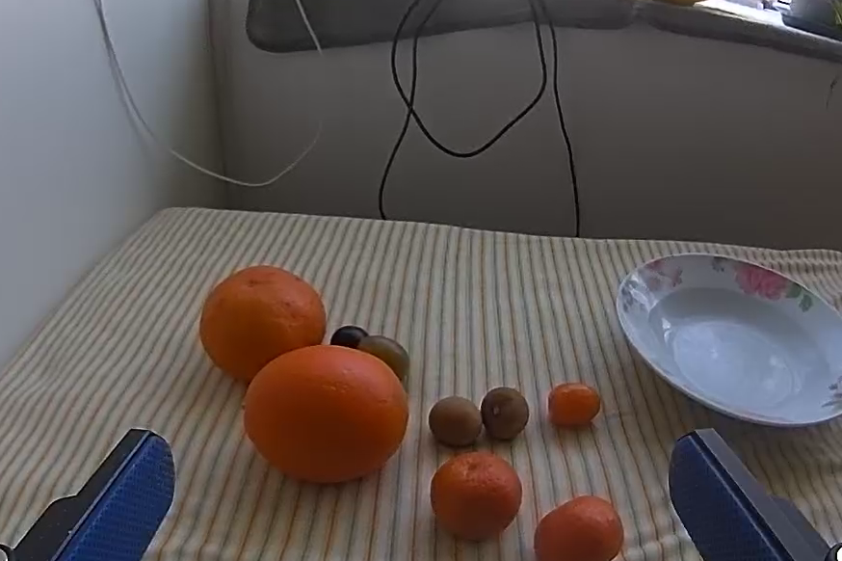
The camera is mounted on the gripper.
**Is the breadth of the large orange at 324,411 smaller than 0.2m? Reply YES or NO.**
YES

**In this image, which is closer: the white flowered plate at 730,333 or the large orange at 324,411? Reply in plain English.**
The large orange is in front.

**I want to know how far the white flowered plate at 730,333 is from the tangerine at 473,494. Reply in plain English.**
About 0.241m, straight-line.

